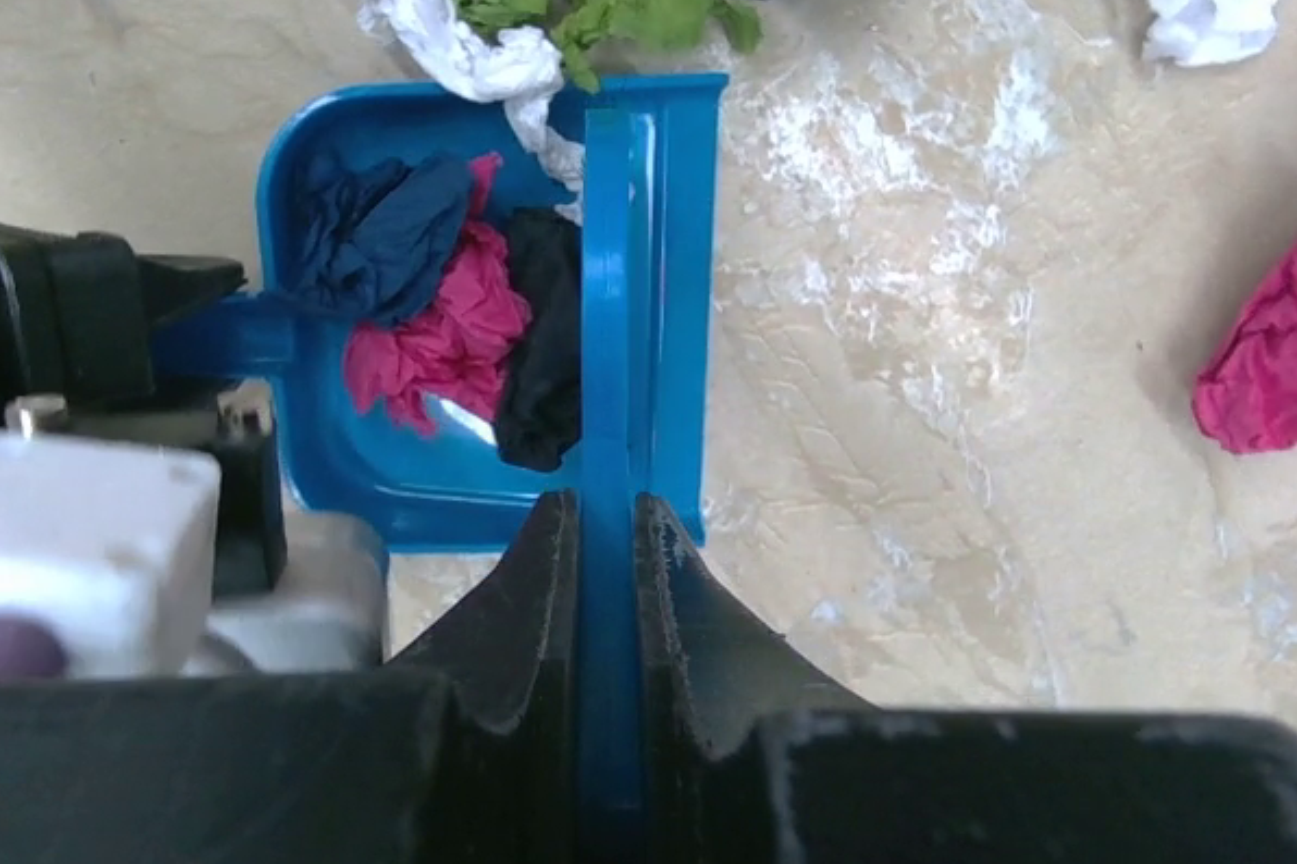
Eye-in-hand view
Zoomed in at the bottom of this image and scrolling up, which of the dark blue scrap at (379, 218) or the pink scrap at (436, 355) comes into view first? the pink scrap
If air were blown at the pink scrap at (436, 355) from the outside inward toward the photo's middle, which way would the pink scrap at (436, 355) be pushed, right or left? right
